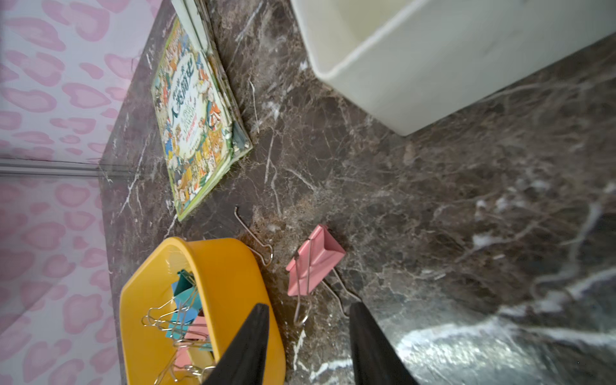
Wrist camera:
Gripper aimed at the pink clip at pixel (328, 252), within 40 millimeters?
yep
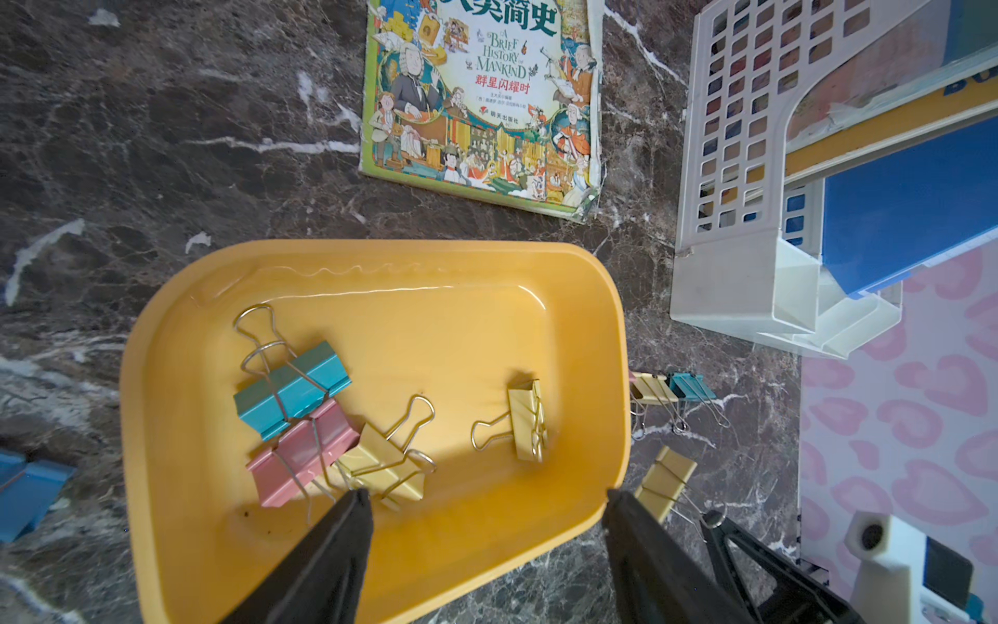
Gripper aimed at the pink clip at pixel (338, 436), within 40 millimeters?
nope
